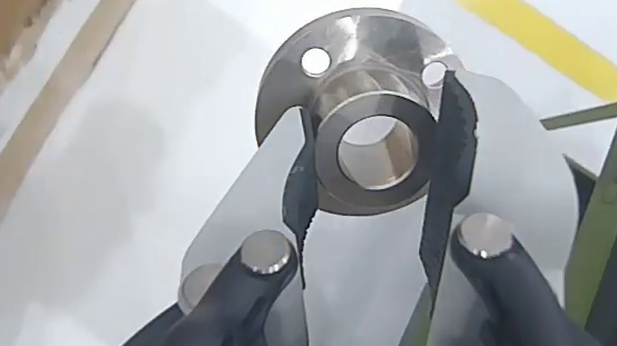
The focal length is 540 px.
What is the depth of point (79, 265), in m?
0.331
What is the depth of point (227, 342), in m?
0.075
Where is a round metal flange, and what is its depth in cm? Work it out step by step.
Position in the image: (368, 72)
Edge pixels: (323, 208), (379, 9)
Size in pixels = √((379 − 323)² + (208 − 9)²) = 207 px
Physical size ≈ 5.0 cm
Depth = focal length × physical size ÷ size in pixels = 540 × 5.0 ÷ 207 = 13.0 cm
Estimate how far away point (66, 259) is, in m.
0.329
